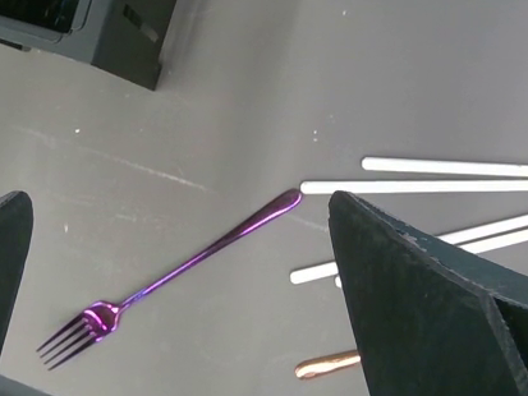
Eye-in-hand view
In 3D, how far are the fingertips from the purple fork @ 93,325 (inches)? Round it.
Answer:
10in
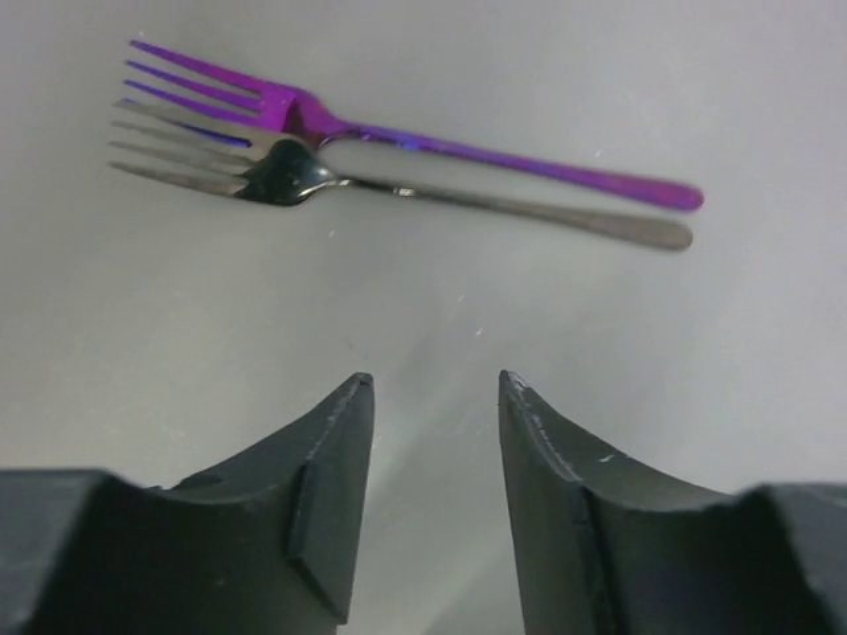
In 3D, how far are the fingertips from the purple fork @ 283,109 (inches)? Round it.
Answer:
4in
